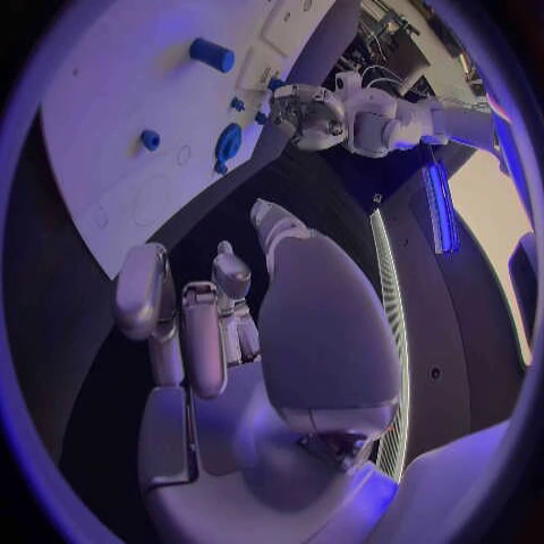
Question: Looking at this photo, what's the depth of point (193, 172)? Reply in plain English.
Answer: The camera is separated from point (193, 172) by 211 millimeters.

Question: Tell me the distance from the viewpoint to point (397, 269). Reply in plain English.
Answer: The estimated depth of point (397, 269) from the camera is 1560 millimeters.

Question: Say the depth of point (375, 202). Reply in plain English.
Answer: The z-distance from the camera to point (375, 202) is 2255 millimeters.

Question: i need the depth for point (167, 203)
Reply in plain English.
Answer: The range from the camera to point (167, 203) is 194 millimeters.

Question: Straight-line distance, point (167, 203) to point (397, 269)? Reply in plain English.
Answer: As the crow flies, point (167, 203) to point (397, 269) is 2283 millimeters.

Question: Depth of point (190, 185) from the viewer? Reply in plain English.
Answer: Point (190, 185) lies at roughly 227 millimeters from the camera.

